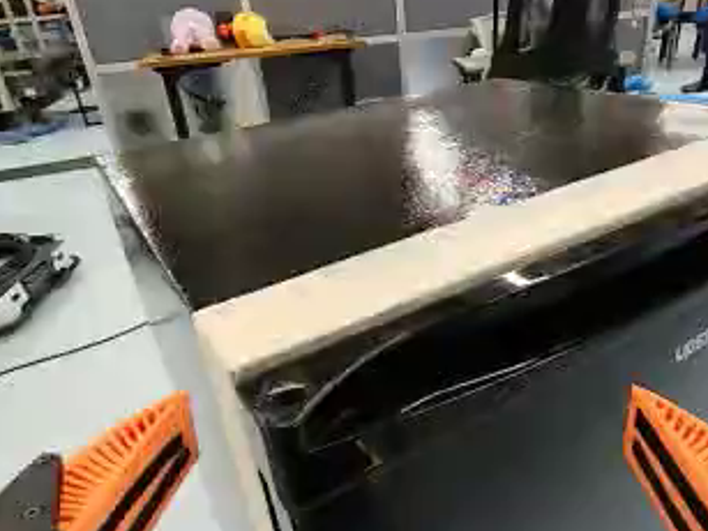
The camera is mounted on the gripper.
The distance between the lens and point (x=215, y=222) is 12.3 inches.
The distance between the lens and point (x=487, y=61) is 86.0 inches.
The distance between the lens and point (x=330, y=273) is 9.5 inches.
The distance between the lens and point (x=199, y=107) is 121.2 inches.
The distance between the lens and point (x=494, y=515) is 8.9 inches.
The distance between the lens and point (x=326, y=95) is 120.9 inches.
